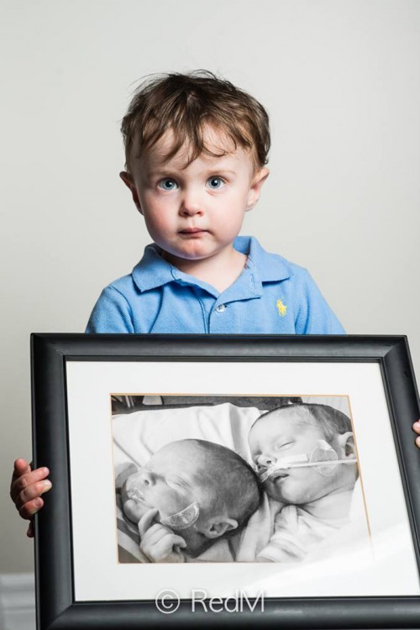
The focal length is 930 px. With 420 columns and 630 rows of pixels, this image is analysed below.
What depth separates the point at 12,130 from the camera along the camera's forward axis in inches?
72.8

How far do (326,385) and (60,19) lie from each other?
43.6 inches

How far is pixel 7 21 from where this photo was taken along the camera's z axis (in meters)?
1.86

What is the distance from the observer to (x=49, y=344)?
1.07 m

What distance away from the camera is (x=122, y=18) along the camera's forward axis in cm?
190

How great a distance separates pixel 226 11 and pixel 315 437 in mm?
1158

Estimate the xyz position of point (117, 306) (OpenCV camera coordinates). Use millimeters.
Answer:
(-129, -12, 1297)

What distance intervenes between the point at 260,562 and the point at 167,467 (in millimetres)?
146

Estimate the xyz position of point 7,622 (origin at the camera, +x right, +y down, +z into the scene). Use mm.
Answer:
(-383, 584, 1765)

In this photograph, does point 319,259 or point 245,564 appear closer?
point 245,564

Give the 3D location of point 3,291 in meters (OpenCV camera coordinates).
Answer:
(-0.40, -0.05, 1.82)

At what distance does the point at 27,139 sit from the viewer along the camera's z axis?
1850 millimetres

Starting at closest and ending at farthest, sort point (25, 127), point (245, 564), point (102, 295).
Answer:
point (245, 564)
point (102, 295)
point (25, 127)

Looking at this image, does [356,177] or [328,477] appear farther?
[356,177]

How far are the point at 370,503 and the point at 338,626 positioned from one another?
0.48 ft

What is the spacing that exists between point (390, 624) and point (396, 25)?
138 centimetres

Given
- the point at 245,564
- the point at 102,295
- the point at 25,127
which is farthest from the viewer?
the point at 25,127

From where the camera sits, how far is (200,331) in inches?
51.2

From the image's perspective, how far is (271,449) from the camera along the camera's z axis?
3.54 feet

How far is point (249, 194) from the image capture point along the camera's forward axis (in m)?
1.36

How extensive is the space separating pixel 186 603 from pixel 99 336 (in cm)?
32

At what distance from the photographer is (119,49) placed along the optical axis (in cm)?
189
